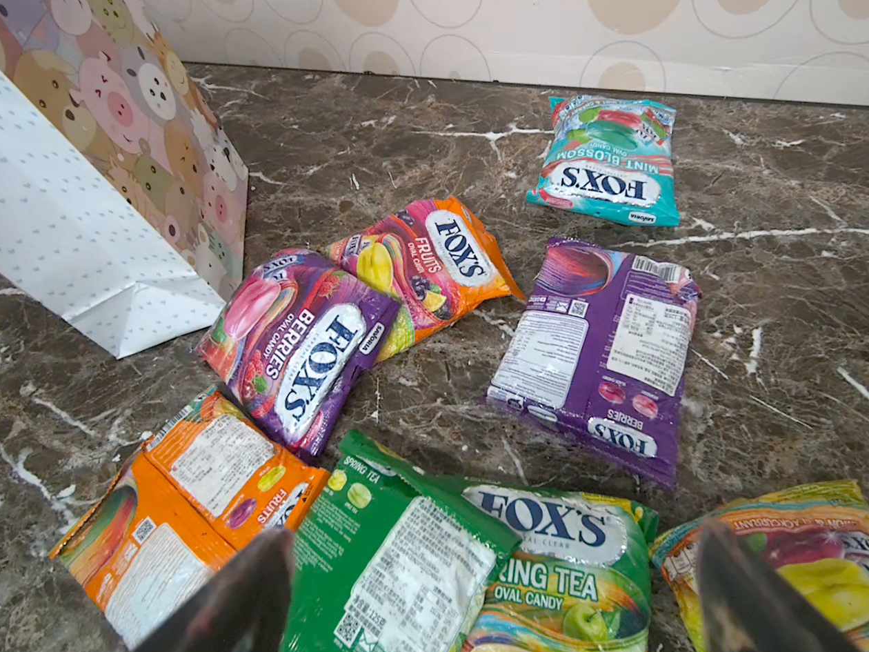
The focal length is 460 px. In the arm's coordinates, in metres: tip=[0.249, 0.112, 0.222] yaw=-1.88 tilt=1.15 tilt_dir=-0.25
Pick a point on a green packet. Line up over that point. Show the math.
Green packet: pixel (399, 555)
Going straight down, the gripper lands at: (533, 632)
Error right in the picture: about -0.069 m
Error up in the picture: about 0.032 m
Picture right, in the arm's axes = (cos(yaw), sin(yaw)) = (cos(-1.88), sin(-1.88)) = (-0.304, -0.953)
Picture up, in the arm's axes = (-sin(yaw), cos(yaw)) = (0.953, -0.304)
Move = error right * picture right + error up * picture up = -0.069 * (-0.304, -0.953) + 0.032 * (0.953, -0.304) = (0.051, 0.056) m
Target = tip + move = (0.249, 0.112) + (0.051, 0.056) = (0.300, 0.168) m
Length of the move = sqrt(0.051^2 + 0.056^2) = 0.076 m
Already lined up (within 0.02 m)? 0.076 >= 0.02, so no
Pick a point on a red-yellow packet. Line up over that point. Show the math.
Red-yellow packet: pixel (427, 255)
Going straight down, the gripper lands at: (533, 632)
Error right in the picture: about -0.075 m
Error up in the picture: about 0.248 m
Picture right, in the arm's axes = (cos(yaw), sin(yaw)) = (cos(-1.88), sin(-1.88)) = (-0.304, -0.953)
Picture up, in the arm's axes = (-sin(yaw), cos(yaw)) = (0.953, -0.304)
Move = error right * picture right + error up * picture up = -0.075 * (-0.304, -0.953) + 0.248 * (0.953, -0.304) = (0.259, -0.004) m
Target = tip + move = (0.249, 0.112) + (0.259, -0.004) = (0.508, 0.108) m
Length of the move = sqrt(0.259^2 + (-0.004)^2) = 0.259 m
Already lined up (within 0.02 m)? 0.259 >= 0.02, so no
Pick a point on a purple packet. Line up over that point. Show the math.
Purple packet: pixel (592, 365)
Going straight down, the gripper lands at: (533, 632)
Error right in the picture: about 0.049 m
Error up in the picture: about 0.139 m
Picture right, in the arm's axes = (cos(yaw), sin(yaw)) = (cos(-1.88), sin(-1.88)) = (-0.304, -0.953)
Picture up, in the arm's axes = (-sin(yaw), cos(yaw)) = (0.953, -0.304)
Move = error right * picture right + error up * picture up = 0.049 * (-0.304, -0.953) + 0.139 * (0.953, -0.304) = (0.118, -0.089) m
Target = tip + move = (0.249, 0.112) + (0.118, -0.089) = (0.367, 0.023) m
Length of the move = sqrt(0.118^2 + (-0.089)^2) = 0.148 m
Already lined up (within 0.02 m)? 0.148 >= 0.02, so no
